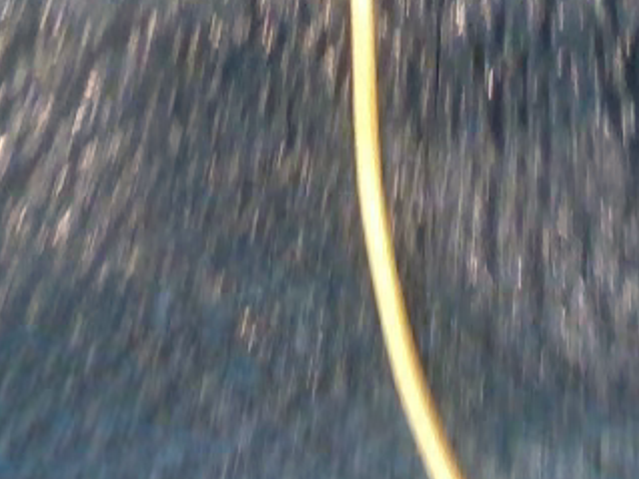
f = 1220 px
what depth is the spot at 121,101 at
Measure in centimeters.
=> 34.0 centimeters, roughly.
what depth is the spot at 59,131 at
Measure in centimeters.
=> 33.9 centimeters, roughly.
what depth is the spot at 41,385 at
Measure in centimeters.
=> 33.3 centimeters, roughly.
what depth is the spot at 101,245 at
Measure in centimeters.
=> 33.7 centimeters, roughly.
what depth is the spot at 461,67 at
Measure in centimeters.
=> 34.2 centimeters, roughly.
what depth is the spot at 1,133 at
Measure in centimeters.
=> 33.9 centimeters, roughly.
